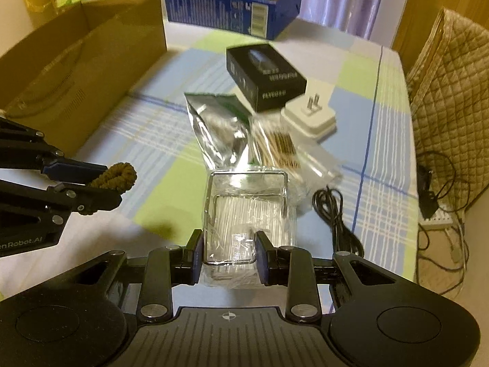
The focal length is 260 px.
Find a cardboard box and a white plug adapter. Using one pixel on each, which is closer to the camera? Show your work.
Cardboard box: pixel (58, 82), depth ≈ 24.0 cm
White plug adapter: pixel (310, 114), depth ≈ 31.1 cm
Compare the depths: 24.0 < 31.1
Closer: cardboard box
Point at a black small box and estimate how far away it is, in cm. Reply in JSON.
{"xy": [268, 80], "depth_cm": 32.7}
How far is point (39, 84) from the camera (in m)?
0.213
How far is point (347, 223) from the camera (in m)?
0.258
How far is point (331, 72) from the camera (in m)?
0.421
